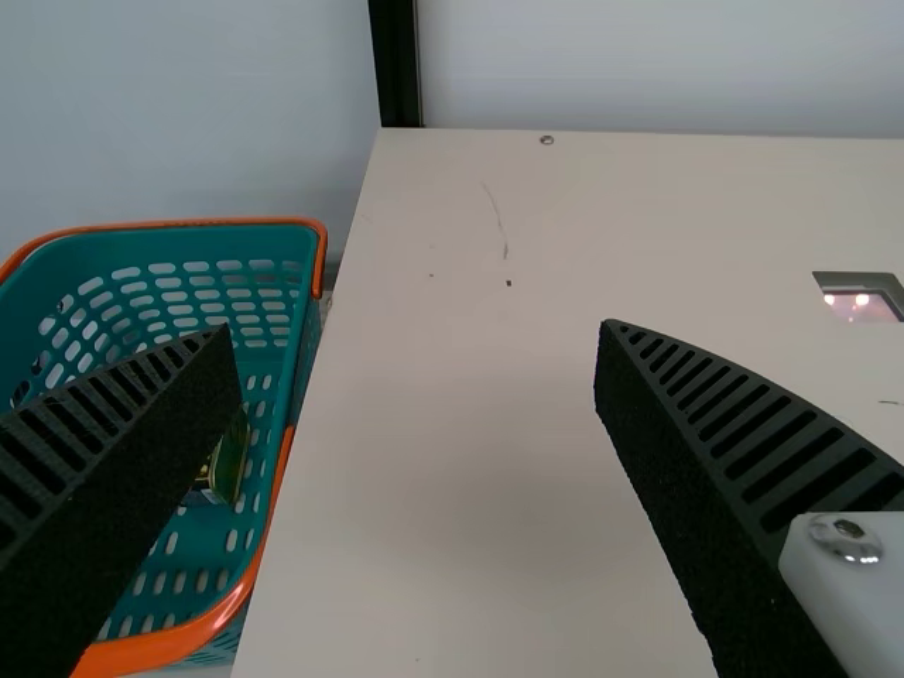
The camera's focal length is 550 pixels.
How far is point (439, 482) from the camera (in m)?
0.307
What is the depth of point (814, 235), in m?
0.447
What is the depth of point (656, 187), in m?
0.492
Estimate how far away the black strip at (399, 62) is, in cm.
52.4
